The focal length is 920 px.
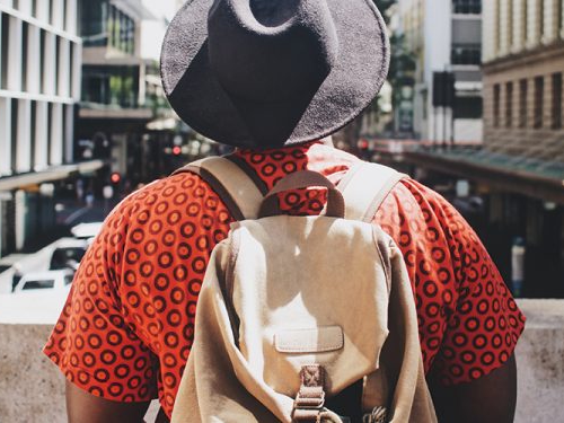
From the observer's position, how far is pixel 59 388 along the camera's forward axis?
2.68 metres

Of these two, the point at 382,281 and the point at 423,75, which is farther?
the point at 423,75

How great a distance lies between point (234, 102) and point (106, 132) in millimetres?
51235

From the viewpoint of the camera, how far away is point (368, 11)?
180 cm

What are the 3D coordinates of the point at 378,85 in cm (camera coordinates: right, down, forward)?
(18, -24, 173)

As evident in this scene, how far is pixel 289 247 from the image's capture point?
4.88ft

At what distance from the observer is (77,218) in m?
45.3

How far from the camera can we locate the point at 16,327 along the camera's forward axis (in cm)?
268

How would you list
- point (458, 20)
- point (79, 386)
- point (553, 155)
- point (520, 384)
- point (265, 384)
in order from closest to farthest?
point (265, 384), point (79, 386), point (520, 384), point (553, 155), point (458, 20)

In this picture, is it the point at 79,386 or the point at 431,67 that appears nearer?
the point at 79,386

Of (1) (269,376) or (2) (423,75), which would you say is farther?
(2) (423,75)

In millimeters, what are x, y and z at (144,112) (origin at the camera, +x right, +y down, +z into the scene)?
(-7631, -5527, 51163)

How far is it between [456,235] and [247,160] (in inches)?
16.1

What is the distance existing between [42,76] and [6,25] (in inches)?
225

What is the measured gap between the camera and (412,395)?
55.7 inches

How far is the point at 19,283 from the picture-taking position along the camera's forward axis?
55.9 feet

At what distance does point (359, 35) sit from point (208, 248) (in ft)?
1.70

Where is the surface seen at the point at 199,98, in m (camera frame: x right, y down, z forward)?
(-0.15, -0.21, 1.71)

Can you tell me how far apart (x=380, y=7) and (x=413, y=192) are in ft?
207

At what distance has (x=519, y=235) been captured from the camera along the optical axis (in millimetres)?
34176

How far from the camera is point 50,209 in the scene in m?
41.9

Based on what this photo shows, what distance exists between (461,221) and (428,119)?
209ft

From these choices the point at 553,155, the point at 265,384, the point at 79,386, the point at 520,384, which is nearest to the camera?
the point at 265,384
